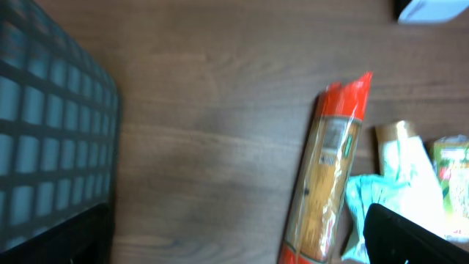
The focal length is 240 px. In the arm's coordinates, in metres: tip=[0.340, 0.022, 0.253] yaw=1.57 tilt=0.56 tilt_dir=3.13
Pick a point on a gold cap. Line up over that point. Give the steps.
Gold cap: at (399, 130)
Spot straight below the gripper: (232, 174)
Gap right in the picture ~ 0.229 m
Gap up in the picture ~ 0.065 m
Picture right, in the arm's axes = (cos(yaw), sin(yaw)) = (cos(1.57), sin(1.57)) = (0.001, 1.000)
Picture up, in the arm's axes = (-sin(yaw), cos(yaw)) = (-1.000, 0.001)
Move = gap right * picture right + gap up * picture up = 0.229 * (0.001, 1.000) + 0.065 * (-1.000, 0.001) = (-0.065, 0.229) m
Target = tip + move = (0.340, 0.022) + (-0.065, 0.229) = (0.275, 0.251) m
Distance to move = sqrt((-0.065)**2 + 0.229**2) = 0.238 m
Already lined up (within 0.02 m)? 0.238 >= 0.02, so no
